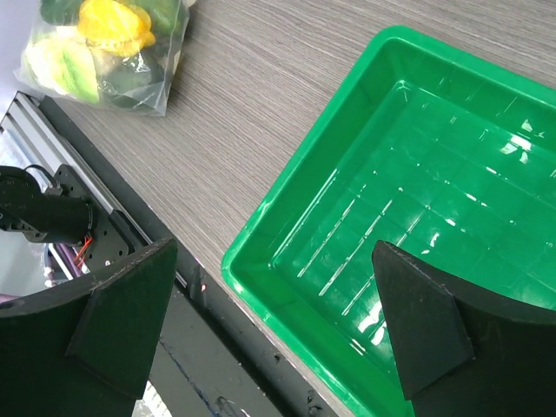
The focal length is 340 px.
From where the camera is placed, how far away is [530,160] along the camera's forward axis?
25.6 centimetres

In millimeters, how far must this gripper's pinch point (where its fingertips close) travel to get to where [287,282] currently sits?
187

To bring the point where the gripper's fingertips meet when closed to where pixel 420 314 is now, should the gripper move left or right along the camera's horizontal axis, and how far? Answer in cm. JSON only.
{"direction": "right", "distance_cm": 4.4}

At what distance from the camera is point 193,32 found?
426 mm

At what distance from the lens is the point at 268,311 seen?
269 millimetres

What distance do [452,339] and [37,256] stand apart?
0.582 meters

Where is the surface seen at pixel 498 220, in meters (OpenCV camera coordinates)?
(0.169, 0.009, 0.261)

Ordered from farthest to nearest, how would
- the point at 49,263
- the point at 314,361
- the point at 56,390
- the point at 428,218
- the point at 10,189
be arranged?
1. the point at 49,263
2. the point at 10,189
3. the point at 428,218
4. the point at 314,361
5. the point at 56,390

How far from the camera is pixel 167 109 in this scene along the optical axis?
0.429 m

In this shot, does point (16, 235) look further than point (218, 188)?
Yes

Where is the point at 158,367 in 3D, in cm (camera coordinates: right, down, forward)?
(-13.7, 18.0, 38.2)

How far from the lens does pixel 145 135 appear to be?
441 mm

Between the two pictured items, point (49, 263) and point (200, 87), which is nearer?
point (200, 87)

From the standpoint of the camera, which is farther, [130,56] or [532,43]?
[130,56]

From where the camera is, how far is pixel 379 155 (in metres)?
0.306

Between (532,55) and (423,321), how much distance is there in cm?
27.8

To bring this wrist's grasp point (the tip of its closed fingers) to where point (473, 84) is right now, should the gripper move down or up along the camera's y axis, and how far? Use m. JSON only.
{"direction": "up", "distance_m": 0.104}

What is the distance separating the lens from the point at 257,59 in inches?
14.90

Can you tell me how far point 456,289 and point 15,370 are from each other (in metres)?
0.099

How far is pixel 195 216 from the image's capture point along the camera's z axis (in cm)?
39.0

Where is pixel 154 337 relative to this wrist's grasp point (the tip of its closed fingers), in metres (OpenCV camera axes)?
(-0.043, 0.029, -0.026)

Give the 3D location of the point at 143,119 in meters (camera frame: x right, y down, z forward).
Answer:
(-0.179, -0.117, 0.447)

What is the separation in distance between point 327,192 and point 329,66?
12.8cm

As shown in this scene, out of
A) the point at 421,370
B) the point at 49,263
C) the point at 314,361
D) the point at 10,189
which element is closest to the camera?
the point at 421,370

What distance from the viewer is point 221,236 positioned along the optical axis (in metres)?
0.371

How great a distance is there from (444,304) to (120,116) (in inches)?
19.16

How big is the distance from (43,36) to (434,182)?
48.1 cm
